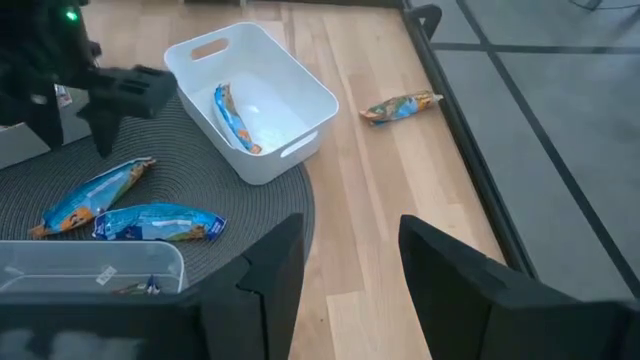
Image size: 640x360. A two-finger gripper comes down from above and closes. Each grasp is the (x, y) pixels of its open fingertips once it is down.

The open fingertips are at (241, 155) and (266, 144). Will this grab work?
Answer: No

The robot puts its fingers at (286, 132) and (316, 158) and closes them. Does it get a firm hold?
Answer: Yes

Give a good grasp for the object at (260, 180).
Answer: [[213, 155], [240, 145]]

